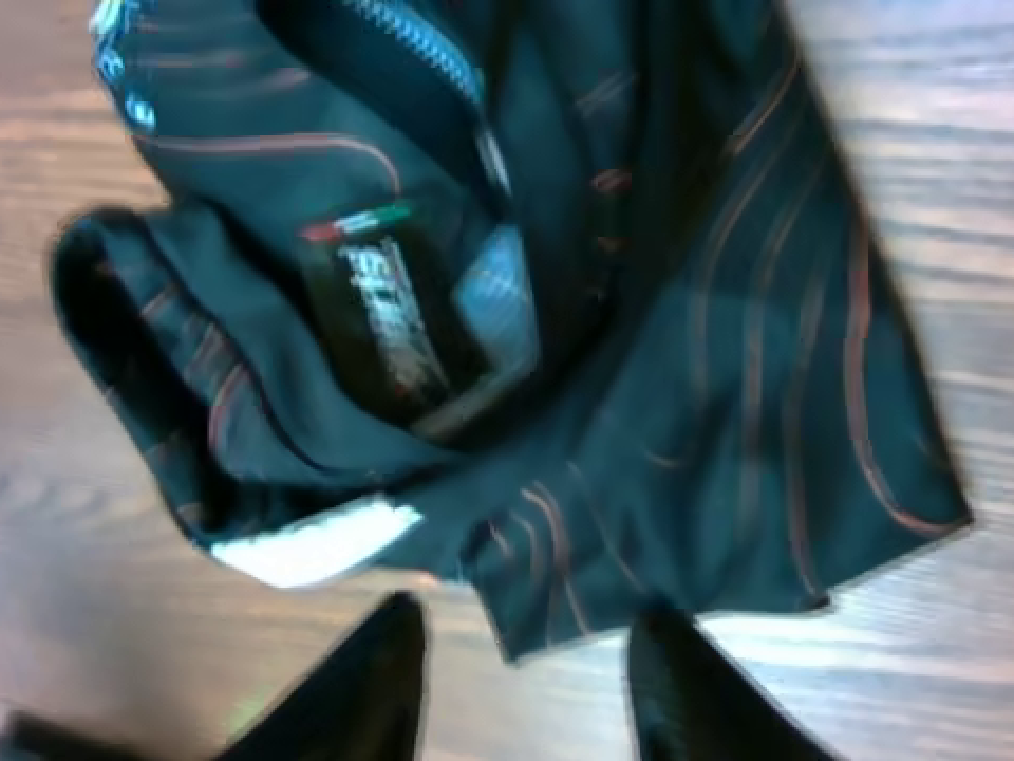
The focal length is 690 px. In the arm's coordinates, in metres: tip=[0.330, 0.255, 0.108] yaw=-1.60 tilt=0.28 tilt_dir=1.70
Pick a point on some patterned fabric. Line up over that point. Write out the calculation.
Patterned fabric: at (710, 468)
Spot straight below the gripper: (631, 343)
Gap right in the image ≈ 0.025 m
Gap up in the image ≈ -0.038 m
Image right, in the arm's axes = (cos(yaw), sin(yaw)) = (cos(-1.60), sin(-1.60)) = (-0.029, -1.000)
Image up, in the arm's axes = (-sin(yaw), cos(yaw)) = (1.000, -0.029)
Move = gap right × image right + gap up × image up = 0.025 × (-0.029, -1.000) + (-0.038) × (1.000, -0.029) = (-0.039, -0.024) m
Goal = tip + move = (0.330, 0.255) + (-0.039, -0.024) = (0.291, 0.231) m
Length of the move = √((-0.039)² + (-0.024)²) = 0.046 m
Lined up before moving (within 0.02 m)? 0.046 ≥ 0.02, so no
